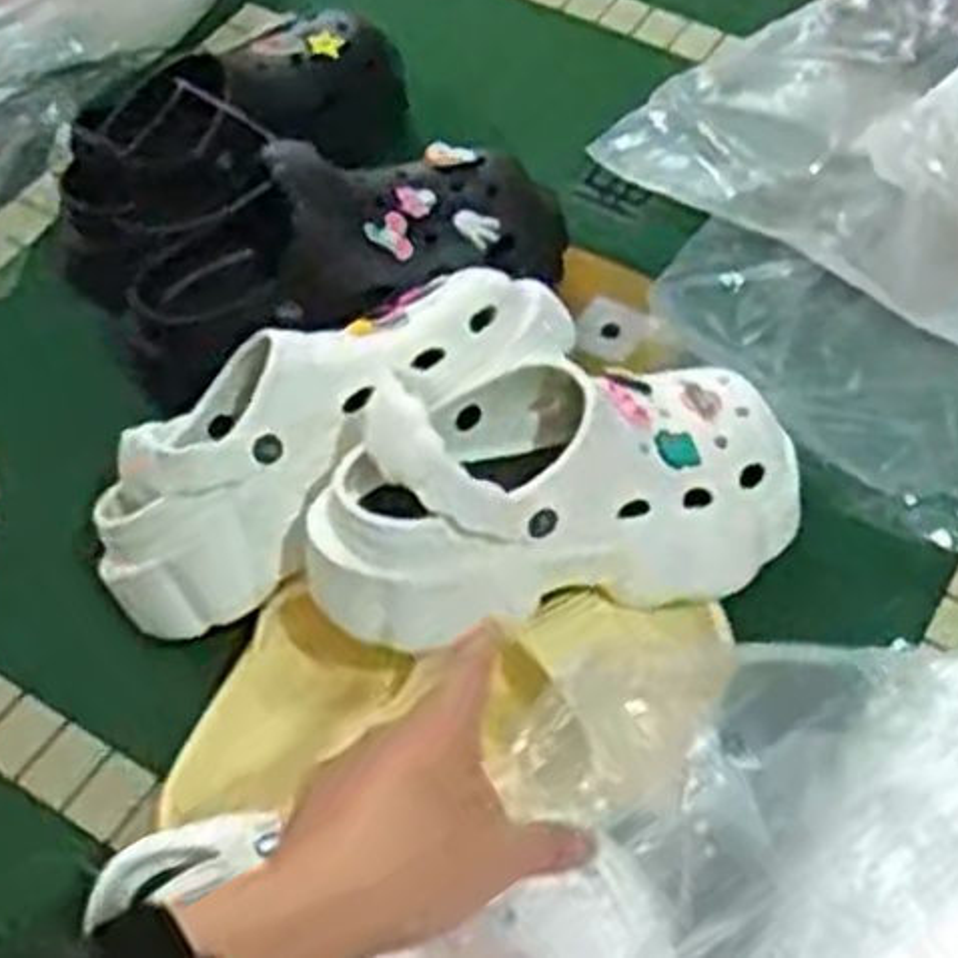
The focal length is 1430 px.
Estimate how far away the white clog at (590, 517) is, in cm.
71.5
